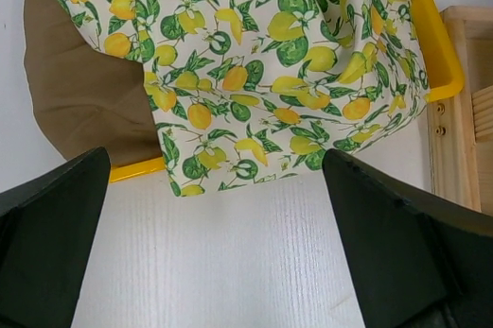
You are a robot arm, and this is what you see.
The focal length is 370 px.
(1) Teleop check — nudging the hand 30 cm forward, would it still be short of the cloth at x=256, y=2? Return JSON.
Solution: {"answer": false}
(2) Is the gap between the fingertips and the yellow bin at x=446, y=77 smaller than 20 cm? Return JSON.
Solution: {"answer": false}
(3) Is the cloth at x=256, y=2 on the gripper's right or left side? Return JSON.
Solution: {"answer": "right"}
